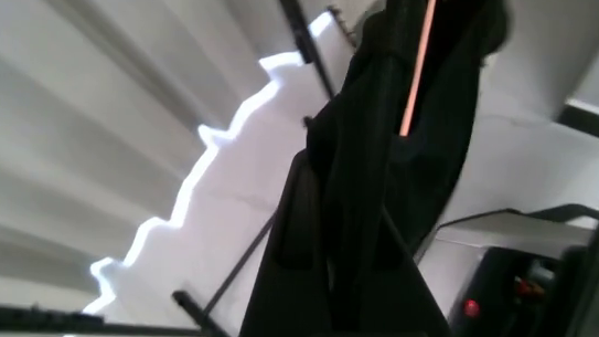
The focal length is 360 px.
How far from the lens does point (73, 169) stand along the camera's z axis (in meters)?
0.932

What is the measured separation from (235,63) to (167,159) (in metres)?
0.386

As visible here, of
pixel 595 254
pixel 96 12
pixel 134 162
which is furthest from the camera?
pixel 134 162

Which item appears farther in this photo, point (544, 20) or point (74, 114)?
point (544, 20)

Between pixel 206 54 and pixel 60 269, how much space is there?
77.8 cm

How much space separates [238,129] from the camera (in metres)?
1.311

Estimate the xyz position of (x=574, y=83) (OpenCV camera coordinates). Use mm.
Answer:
(806, -250, 1051)

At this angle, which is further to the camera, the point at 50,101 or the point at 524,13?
the point at 524,13

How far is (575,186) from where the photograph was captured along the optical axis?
0.934 meters

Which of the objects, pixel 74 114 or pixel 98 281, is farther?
pixel 98 281

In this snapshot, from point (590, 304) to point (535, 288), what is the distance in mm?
537

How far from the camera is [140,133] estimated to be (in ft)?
3.424

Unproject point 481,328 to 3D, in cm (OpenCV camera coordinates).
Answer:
(33.8, 29.8, 66.5)

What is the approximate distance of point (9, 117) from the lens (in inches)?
30.14

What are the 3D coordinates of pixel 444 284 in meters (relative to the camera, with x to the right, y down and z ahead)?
(0.284, 0.228, 0.704)

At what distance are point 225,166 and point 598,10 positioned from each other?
1311 millimetres

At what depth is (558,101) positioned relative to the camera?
3.418ft

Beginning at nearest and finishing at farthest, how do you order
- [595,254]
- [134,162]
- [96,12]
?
[595,254] → [96,12] → [134,162]

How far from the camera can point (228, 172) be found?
4.117 feet

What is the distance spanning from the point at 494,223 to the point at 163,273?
38.30 inches

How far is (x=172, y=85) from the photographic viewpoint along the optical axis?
1060mm

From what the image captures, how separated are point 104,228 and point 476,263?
1.029 m

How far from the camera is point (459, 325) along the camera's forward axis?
0.669 m
